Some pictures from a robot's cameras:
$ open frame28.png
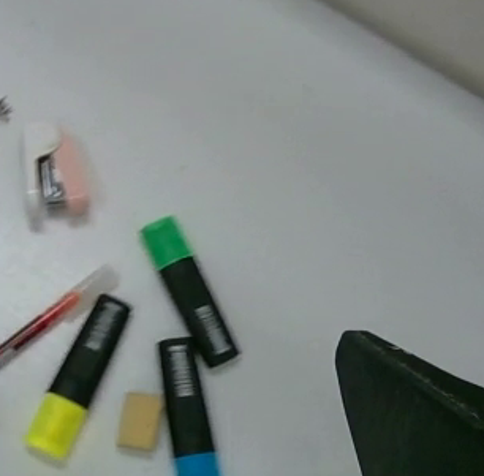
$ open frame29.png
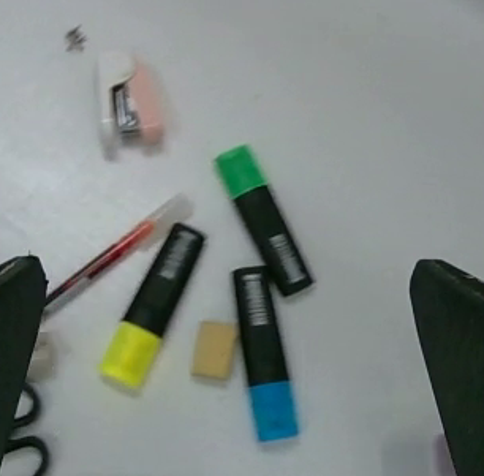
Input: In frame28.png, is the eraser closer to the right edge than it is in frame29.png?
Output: no
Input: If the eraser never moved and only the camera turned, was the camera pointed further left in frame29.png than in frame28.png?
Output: yes
